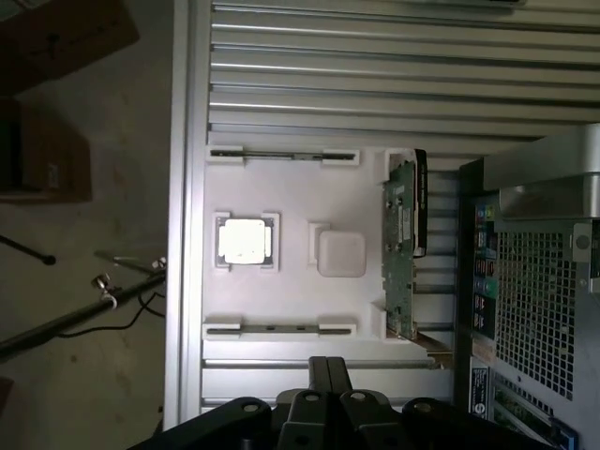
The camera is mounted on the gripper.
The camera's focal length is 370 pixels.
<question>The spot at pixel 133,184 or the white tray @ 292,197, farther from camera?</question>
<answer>The spot at pixel 133,184</answer>
